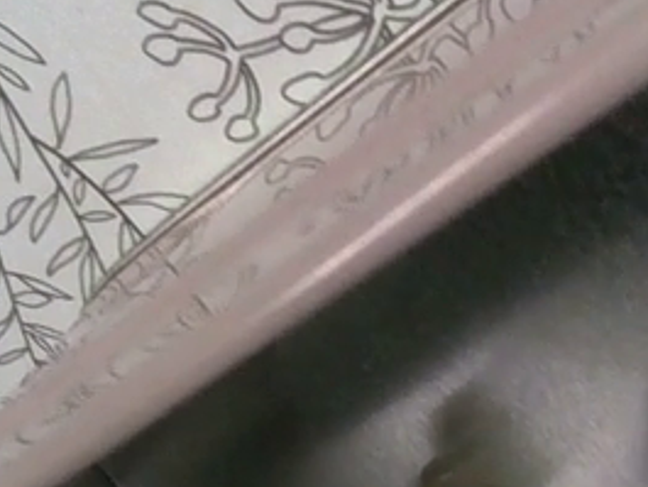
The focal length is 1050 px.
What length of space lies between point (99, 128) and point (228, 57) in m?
0.016

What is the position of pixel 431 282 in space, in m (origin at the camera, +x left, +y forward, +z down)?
(-0.011, 0.109, 0.004)

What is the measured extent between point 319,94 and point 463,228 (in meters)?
0.020

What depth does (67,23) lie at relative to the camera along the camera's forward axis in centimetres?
10.6

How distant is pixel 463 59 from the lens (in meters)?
0.094

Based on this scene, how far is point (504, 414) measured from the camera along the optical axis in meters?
0.113

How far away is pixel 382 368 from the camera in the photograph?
0.376ft

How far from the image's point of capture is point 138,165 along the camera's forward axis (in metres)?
0.111

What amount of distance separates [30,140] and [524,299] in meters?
0.054

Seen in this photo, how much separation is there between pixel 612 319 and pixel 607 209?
1.2 cm

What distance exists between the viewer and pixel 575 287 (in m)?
0.104

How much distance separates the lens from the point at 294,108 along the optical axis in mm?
104

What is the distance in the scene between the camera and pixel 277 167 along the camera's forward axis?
10.5 centimetres

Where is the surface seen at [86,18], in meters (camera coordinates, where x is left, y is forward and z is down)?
(0.023, 0.105, -0.022)

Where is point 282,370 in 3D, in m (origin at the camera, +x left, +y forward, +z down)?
(0.004, 0.119, 0.014)

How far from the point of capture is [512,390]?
0.365 ft

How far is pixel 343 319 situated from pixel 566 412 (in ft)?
0.085
